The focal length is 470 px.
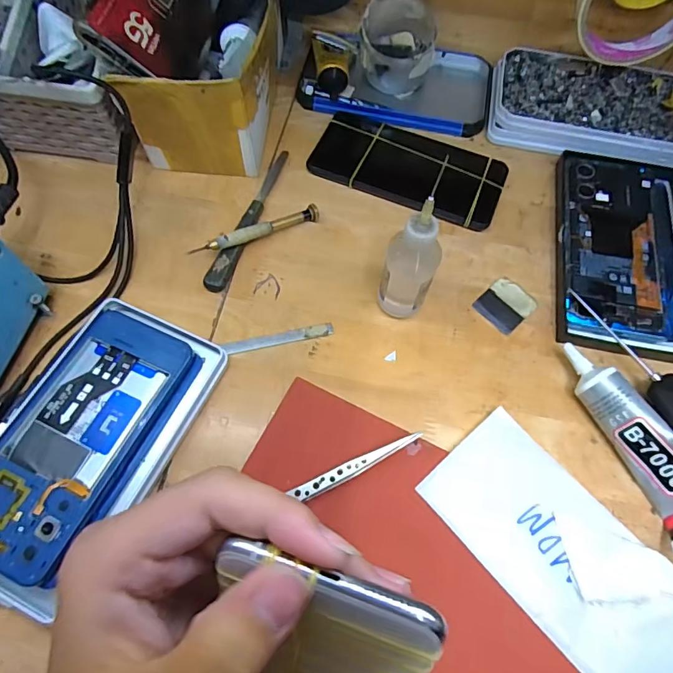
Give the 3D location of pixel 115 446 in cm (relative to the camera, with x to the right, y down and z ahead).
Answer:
(-13.7, 6.8, 29.0)

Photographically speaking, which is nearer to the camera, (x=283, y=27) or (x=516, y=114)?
(x=516, y=114)

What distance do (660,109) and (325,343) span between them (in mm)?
367

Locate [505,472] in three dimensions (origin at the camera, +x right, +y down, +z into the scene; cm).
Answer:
(10.5, 8.5, 29.1)

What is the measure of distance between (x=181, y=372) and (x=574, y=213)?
1.078 ft

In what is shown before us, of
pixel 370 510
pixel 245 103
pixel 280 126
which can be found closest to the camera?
pixel 370 510

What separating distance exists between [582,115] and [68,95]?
41.6 cm

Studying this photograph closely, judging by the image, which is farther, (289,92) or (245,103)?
(289,92)

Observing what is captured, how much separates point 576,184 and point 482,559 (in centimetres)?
30.5

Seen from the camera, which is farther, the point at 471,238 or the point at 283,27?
the point at 283,27

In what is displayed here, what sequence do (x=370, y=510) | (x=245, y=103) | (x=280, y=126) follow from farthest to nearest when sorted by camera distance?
(x=280, y=126) > (x=245, y=103) > (x=370, y=510)

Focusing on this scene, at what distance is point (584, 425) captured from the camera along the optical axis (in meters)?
0.318

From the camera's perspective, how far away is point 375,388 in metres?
0.323

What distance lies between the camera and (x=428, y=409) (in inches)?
12.54

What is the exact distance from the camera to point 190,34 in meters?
0.416

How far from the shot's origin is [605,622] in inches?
10.22

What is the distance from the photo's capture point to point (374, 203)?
0.387 meters

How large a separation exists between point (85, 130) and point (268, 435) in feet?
0.923

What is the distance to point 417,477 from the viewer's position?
293 mm

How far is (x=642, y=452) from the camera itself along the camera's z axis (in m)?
0.293

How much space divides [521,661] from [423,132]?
393 millimetres

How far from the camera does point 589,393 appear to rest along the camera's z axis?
1.010 feet

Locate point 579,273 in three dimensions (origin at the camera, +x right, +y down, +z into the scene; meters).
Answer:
(0.185, -0.048, 0.355)
